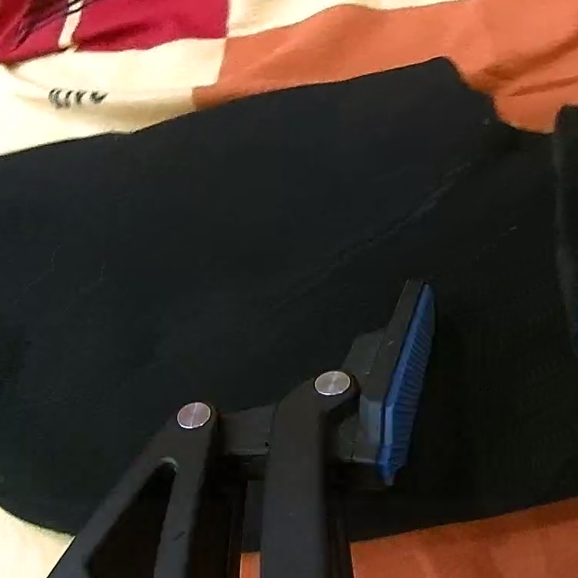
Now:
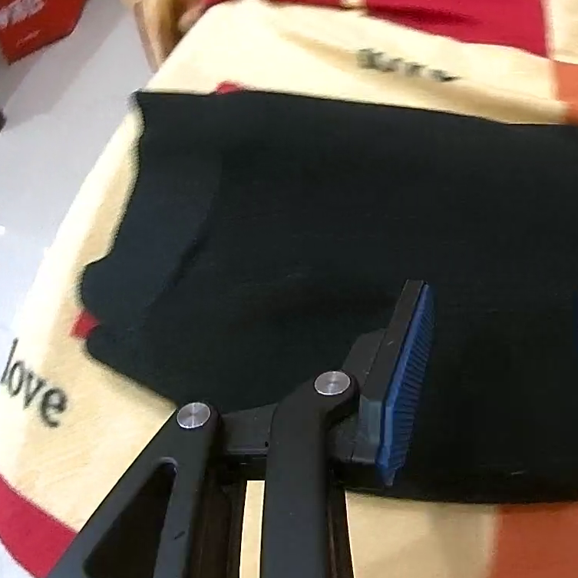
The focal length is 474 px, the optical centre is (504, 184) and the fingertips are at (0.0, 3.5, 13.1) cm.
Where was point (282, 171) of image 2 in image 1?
out of view
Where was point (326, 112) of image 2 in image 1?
[3, 168]
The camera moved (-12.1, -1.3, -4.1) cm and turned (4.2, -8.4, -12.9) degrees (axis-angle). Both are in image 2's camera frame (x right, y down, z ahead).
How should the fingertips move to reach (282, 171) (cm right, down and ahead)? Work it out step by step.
In image 1: out of view, so can't triangulate
Depth by eye ≈ 16.7 cm
Right of the camera ≈ -8.5 cm
Down from the camera ≈ -0.5 cm
Offset = (right, down, depth) − fingertips = (-8.5, -0.5, 16.7) − (0.0, 3.5, 13.1) = (-8.5, -4.0, 3.6) cm
If I closed now, would that point be between the fingertips? no
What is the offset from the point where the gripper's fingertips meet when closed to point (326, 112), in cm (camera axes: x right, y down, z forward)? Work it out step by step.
In image 1: (3, 168)
Lens distortion: too large to triangulate
Depth by eye ≈ 18.2 cm
Right of the camera ≈ -7.2 cm
Down from the camera ≈ -3.0 cm
Offset = (right, down, depth) − fingertips = (-7.2, -3.0, 18.2) − (0.0, 3.5, 13.1) = (-7.2, -6.5, 5.1) cm
If I closed now, would that point be between the fingertips? no
